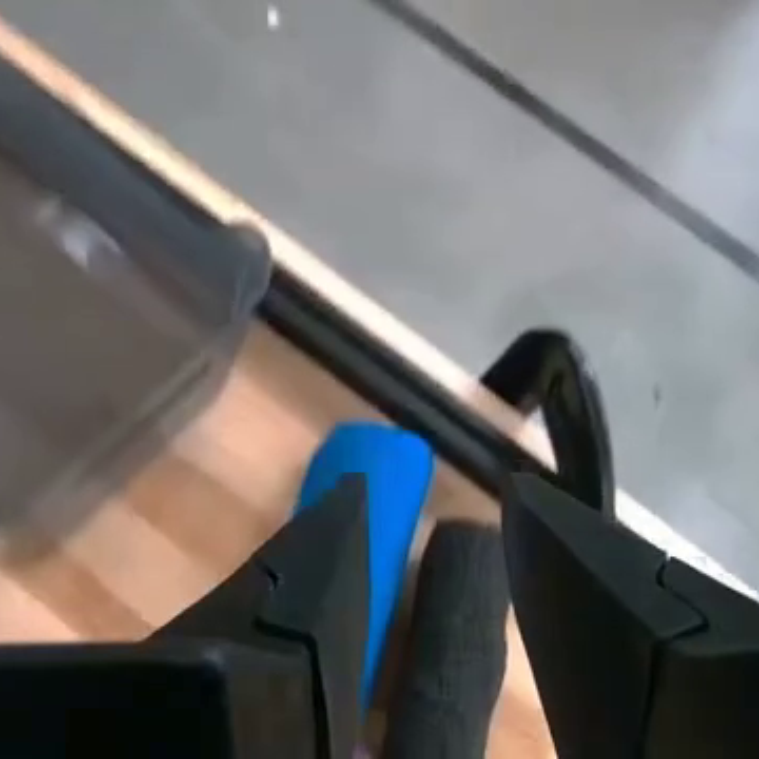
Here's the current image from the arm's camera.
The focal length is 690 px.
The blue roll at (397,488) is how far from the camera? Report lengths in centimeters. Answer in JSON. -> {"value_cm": 25.5}
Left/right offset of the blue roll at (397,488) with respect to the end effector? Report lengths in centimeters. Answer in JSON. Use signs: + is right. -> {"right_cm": -0.5}
